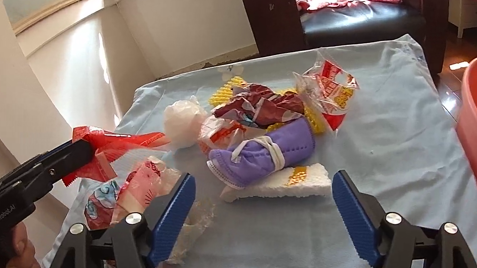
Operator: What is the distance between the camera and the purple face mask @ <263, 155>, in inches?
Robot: 7.1 in.
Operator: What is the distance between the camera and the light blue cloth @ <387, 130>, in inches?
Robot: 7.9 in.
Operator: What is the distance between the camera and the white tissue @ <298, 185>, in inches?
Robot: 6.6 in.
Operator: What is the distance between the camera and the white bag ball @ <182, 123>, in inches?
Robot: 9.4 in.
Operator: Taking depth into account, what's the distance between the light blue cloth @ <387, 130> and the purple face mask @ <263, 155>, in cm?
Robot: 13.1 cm.
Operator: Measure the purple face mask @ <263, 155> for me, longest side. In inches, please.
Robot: 3.9 in.
